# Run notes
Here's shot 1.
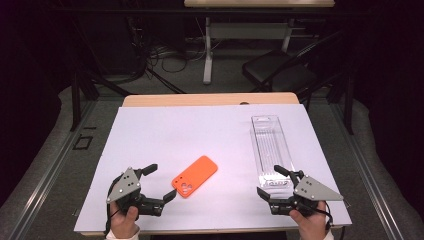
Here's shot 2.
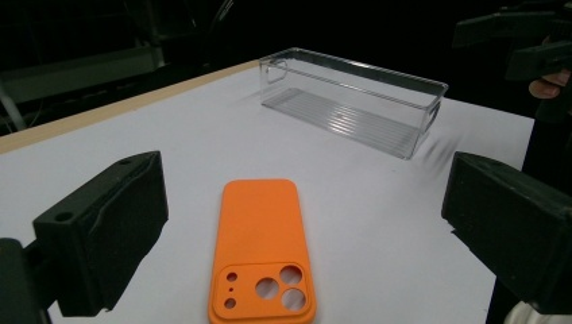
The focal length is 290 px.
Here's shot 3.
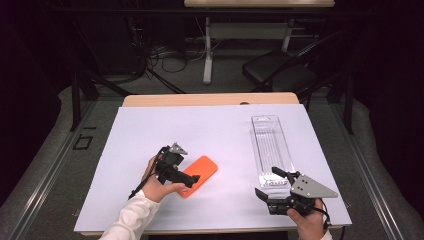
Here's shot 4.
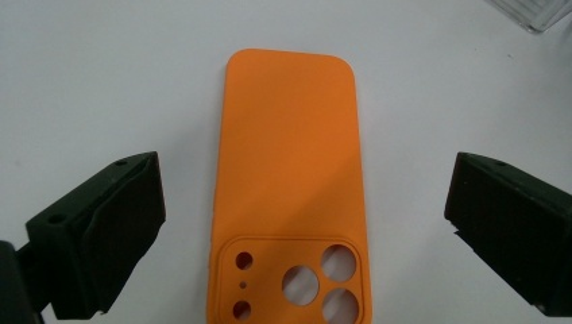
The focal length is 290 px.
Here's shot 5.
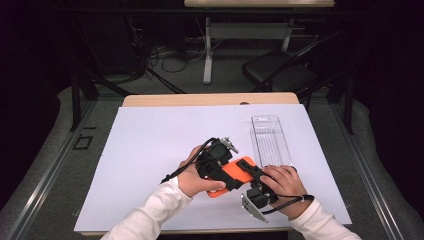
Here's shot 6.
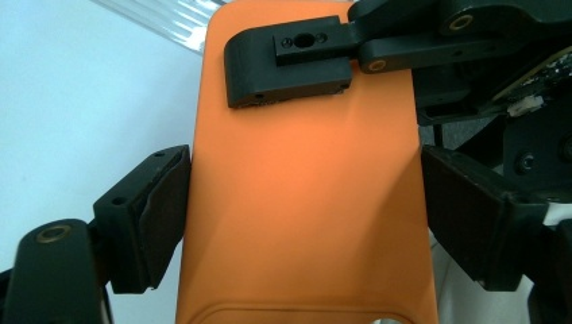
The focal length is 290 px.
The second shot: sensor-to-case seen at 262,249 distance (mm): 239
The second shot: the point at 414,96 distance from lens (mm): 418
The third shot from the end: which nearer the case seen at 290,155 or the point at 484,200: point at 484,200
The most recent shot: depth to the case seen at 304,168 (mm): 86
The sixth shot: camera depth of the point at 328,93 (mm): 92
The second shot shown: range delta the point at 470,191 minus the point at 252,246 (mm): -167
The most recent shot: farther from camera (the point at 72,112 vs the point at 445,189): point at 72,112
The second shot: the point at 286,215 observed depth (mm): 272
